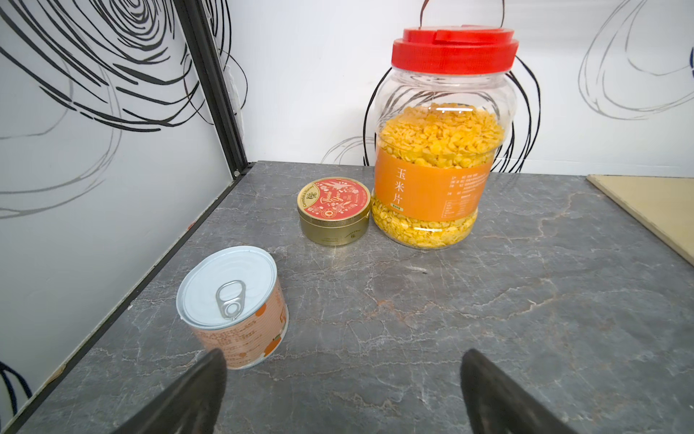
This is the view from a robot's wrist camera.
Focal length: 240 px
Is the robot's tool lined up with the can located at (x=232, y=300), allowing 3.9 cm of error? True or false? false
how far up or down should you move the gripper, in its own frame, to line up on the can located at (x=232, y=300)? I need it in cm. 4.6 down
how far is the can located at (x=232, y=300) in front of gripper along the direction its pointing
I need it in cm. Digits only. 7.6
